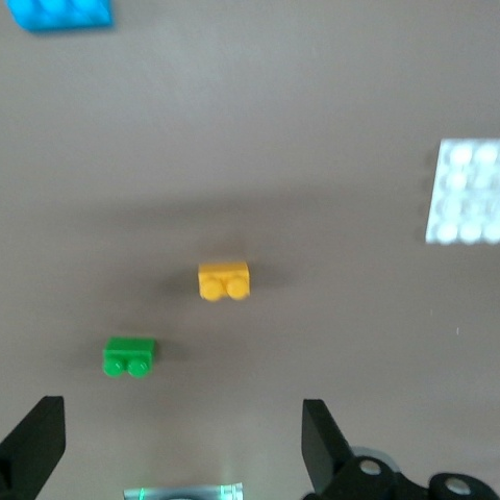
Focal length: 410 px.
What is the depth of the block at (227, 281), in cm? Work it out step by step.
Real span ≈ 6.2 cm
Edge pixels: (199, 283), (249, 280)
Span in pixels = √((249 - 199)² + (283 - 280)²) = 50 px
Depth = focal length · real span / span in pixels = 410 · 6.2 / 50 = 50.8 cm
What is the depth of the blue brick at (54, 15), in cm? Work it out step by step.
Real span ≈ 9.6 cm
Edge pixels: (13, 15), (110, 15)
Span in pixels = 110 - 13 = 97 px
Depth = focal length · real span / span in pixels = 410 · 9.6 / 97 = 40.6 cm
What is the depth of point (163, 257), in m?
0.53
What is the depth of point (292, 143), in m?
0.49
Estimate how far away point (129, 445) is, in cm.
63.5
